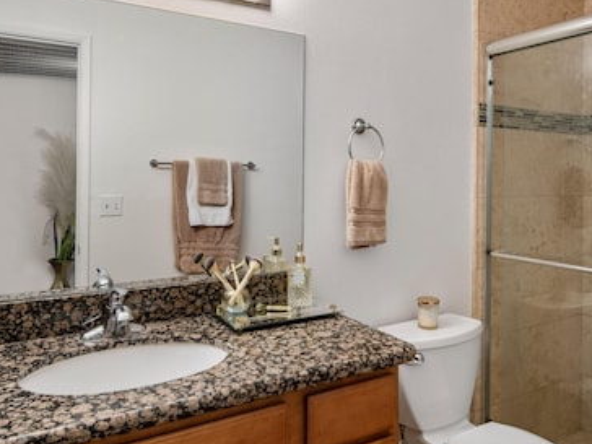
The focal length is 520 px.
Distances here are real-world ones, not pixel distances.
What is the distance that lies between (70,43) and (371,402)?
1.22 metres

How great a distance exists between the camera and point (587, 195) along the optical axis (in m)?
2.01

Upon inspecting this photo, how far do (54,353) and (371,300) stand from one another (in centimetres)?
108

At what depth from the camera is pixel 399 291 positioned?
2.03m

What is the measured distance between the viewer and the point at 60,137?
1431 millimetres

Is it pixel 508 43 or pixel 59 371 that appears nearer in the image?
pixel 59 371

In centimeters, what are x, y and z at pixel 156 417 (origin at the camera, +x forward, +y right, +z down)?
(99, -25, 35)

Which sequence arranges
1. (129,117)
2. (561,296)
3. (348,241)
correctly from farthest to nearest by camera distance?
(561,296)
(348,241)
(129,117)

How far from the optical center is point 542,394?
225 cm

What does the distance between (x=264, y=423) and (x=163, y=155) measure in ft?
2.71

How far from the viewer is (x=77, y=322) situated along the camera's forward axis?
1459mm

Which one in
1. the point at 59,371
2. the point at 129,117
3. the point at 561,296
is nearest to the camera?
the point at 59,371

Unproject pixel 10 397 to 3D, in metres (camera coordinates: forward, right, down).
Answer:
(1.06, -0.54, 0.33)

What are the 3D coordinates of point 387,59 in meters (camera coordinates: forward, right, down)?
(1.93, 0.35, -0.62)

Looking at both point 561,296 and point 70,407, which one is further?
point 561,296

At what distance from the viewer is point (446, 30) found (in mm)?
2062

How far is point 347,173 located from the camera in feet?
6.07

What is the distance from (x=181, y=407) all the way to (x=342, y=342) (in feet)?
1.58

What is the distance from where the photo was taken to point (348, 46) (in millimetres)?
1837

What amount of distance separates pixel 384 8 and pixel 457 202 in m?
0.85

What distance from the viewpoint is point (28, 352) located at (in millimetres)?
1321

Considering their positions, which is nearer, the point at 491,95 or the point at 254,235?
the point at 254,235

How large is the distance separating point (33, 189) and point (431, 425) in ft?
4.84
